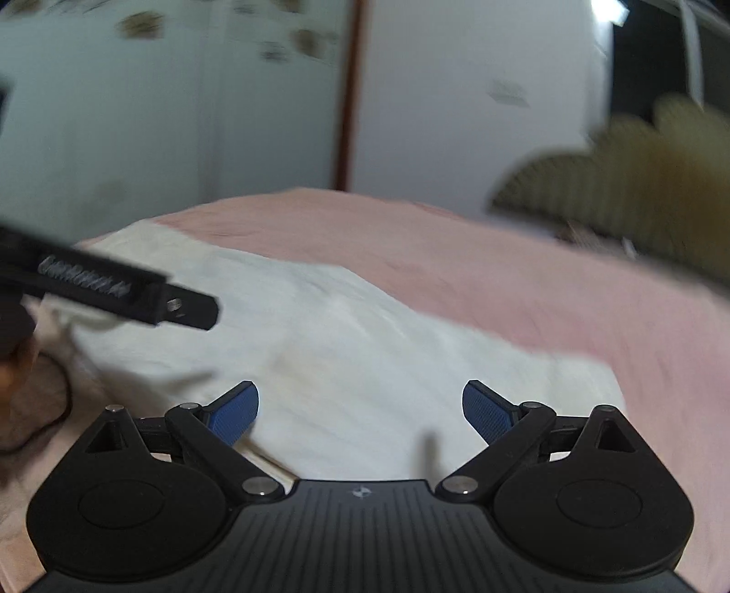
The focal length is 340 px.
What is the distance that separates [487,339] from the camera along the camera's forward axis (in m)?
0.292

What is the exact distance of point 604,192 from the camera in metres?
1.115

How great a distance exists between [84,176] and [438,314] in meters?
0.833

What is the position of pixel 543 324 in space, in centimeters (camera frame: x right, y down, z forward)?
(21.4, 1.8, 36.7)

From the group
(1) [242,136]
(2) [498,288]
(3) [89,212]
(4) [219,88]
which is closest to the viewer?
(2) [498,288]

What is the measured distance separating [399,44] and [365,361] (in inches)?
67.57

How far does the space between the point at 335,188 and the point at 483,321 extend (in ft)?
5.064

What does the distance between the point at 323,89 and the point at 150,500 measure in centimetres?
170.1

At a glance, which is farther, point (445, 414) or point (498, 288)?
point (498, 288)

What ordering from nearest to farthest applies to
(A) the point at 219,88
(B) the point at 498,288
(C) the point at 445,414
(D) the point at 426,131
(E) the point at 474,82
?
(C) the point at 445,414
(B) the point at 498,288
(A) the point at 219,88
(E) the point at 474,82
(D) the point at 426,131

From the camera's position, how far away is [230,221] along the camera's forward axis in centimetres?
56.0

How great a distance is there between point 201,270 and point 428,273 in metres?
0.298

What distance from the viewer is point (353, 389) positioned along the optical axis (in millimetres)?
226

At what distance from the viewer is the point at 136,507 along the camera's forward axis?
4.3 centimetres

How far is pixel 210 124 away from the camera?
87.3 cm

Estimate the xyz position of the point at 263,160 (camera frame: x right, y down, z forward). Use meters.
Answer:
(-0.378, -0.563, 1.161)

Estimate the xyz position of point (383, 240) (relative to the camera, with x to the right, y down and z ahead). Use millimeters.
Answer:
(33, -118, 573)

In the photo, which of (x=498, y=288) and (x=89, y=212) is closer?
(x=498, y=288)

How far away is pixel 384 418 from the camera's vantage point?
208 mm

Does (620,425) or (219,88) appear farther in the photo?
(219,88)

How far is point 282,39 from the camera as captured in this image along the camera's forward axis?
0.998 m

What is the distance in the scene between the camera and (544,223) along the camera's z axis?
4.322 feet

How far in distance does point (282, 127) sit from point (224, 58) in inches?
16.36
